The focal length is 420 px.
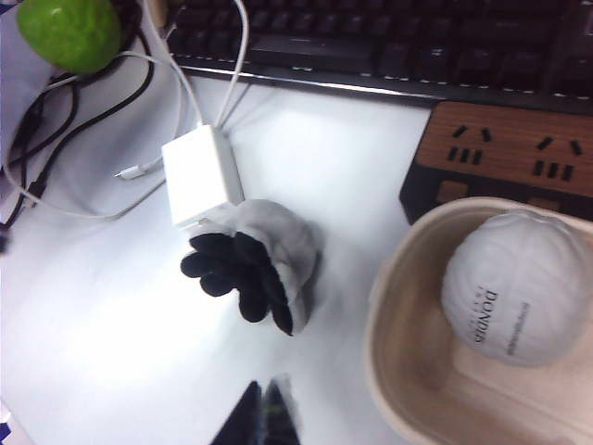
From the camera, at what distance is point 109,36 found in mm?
378

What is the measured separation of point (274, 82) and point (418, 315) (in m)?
0.205

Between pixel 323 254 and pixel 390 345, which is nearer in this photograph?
pixel 390 345

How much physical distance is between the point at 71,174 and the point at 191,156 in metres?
0.156

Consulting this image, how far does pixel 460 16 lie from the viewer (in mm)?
247

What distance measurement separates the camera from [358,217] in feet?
0.897

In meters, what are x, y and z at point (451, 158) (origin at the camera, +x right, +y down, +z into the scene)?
(0.082, -0.034, 0.231)

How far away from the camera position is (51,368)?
1.045ft

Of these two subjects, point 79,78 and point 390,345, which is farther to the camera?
point 79,78

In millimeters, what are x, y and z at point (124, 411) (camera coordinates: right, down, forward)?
(-119, 128, 285)

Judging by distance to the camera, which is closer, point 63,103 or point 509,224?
point 509,224

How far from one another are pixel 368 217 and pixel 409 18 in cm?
12.5

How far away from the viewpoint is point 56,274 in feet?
1.145

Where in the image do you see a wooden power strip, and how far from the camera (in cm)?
(519, 153), 21.7 cm

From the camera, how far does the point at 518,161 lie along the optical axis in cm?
21.6

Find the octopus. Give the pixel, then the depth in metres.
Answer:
(263,248), 0.213 metres

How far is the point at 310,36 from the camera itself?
0.950 feet

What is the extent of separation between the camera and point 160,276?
31.2 cm

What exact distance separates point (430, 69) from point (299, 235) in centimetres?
12.6
